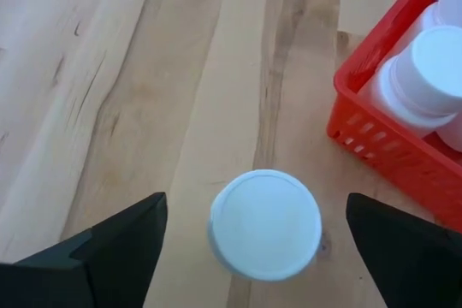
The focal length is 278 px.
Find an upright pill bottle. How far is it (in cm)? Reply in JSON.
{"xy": [265, 224], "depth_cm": 8.7}
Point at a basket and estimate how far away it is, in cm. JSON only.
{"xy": [402, 154], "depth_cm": 13.0}
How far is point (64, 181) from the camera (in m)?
0.16
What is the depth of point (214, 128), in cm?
17.4
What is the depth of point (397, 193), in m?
0.17
